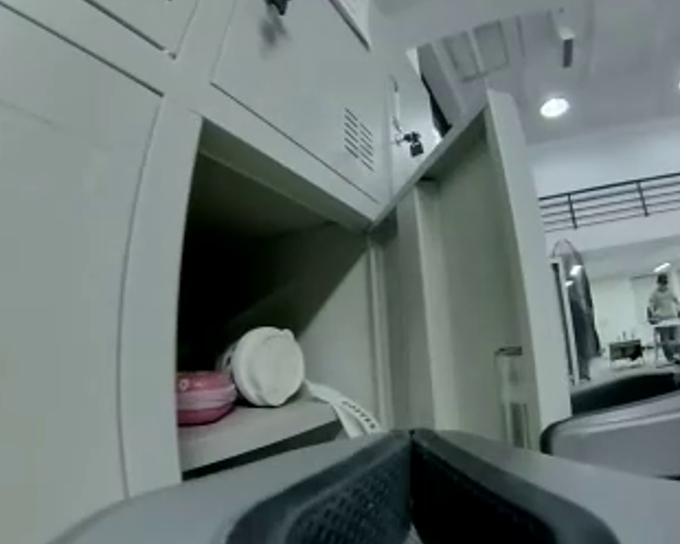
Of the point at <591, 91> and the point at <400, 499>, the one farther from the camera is the point at <591, 91>.
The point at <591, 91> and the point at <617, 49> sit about 92.9 centimeters from each other.
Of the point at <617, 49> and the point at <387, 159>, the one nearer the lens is the point at <387, 159>.
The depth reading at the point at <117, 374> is 14.4 centimeters.
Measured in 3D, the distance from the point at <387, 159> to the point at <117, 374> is 41.8 centimeters.
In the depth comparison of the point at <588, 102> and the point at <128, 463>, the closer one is the point at <128, 463>.
